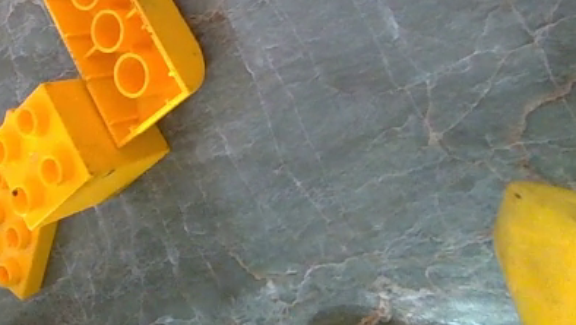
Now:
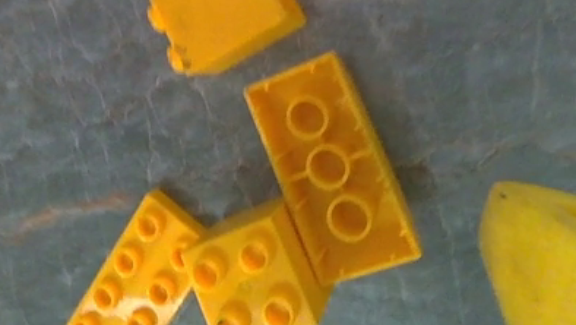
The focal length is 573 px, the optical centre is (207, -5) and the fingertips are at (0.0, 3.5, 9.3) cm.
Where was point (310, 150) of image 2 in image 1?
[92, 19]
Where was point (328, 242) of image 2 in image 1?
[122, 104]
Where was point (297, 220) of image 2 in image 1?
[91, 90]
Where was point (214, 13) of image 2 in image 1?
out of view
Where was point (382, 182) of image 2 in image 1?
[146, 28]
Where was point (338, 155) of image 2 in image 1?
[113, 16]
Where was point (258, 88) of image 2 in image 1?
out of view
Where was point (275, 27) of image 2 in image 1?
out of view
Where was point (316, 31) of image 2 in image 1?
out of view
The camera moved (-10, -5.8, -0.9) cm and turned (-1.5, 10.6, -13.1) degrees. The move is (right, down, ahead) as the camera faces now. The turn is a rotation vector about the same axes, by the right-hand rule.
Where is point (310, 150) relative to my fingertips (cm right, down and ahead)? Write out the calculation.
Match in image 1: (92, 19)
Lens distortion: small
Without the rotation = (92, 19) rotated by (1.5, -10.6, 13.1) degrees = (-24, -36)
Disparity in x = -24 - 310 = -334 px
Pixels from centre = -24 - 207 = -231 px
Depth = (focal length * move right - pixels from centre * move ahead) / disparity = (573 * (-10) - (-231) * (-0.9)) / (-334) = (-5730 - 207.9) / (-334) = -5937.9 / (-334) = 17.8 cm
Right of the camera = (x - centre x) * depth / focal length = (310 - 207) * 17.8 / 573 = 3.2 cm
Down from the camera = (y - centre y) * depth / focal length = (150 - (-5)) * 17.8 / 573 = 4.8 cm
Offset = (right, down, depth) - fingertips = (3.2, 4.8, 17.8) - (0.0, 3.5, 9.3) = (3.2, 1.3, 8.5) cm
Would closing now pinch that exact spot? no
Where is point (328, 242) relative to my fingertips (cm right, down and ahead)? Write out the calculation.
Match in image 1: (122, 104)
Lens distortion: small
Without the rotation = (122, 104) rotated by (1.5, -10.6, 13.1) degrees = (-12, 58)
Disparity in x = -12 - 328 = -340 px
Pixels from centre = -12 - 207 = -219 px
Depth = (focal length * move right - pixels from centre * move ahead) / disparity = (573 * (-10) - (-219) * (-0.9)) / (-340) = (-5730 - 197.1) / (-340) = -5927.1 / (-340) = 17.4 cm
Right of the camera = (x - centre x) * depth / focal length = (328 - 207) * 17.4 / 573 = 3.7 cm
Down from the camera = (y - centre y) * depth / focal length = (242 - (-5)) * 17.4 / 573 = 7.5 cm
Offset = (right, down, depth) - fingertips = (3.7, 7.5, 17.4) - (0.0, 3.5, 9.3) = (3.7, 4.0, 8.1) cm
Would closing now pinch that exact spot? no
